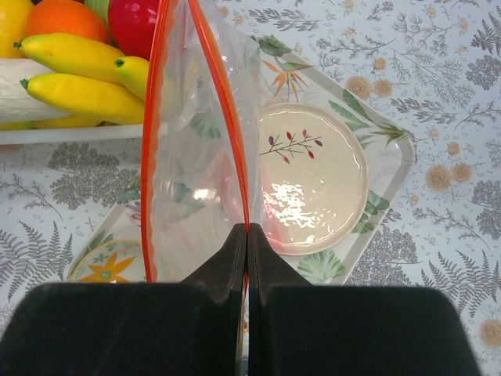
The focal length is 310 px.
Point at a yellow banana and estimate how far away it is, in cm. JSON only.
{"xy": [70, 54], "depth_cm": 24.9}
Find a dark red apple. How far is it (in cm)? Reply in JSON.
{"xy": [131, 17], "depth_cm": 27.3}
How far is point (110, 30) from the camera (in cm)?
29.1
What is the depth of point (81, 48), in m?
0.26
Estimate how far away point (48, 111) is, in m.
0.29
